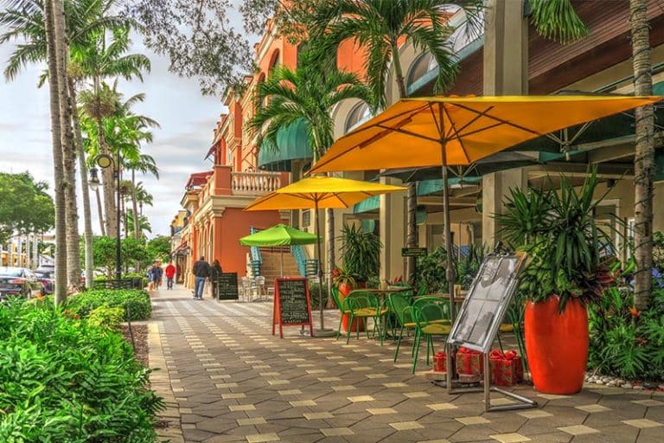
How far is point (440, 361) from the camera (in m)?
6.406
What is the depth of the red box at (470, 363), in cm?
624.6
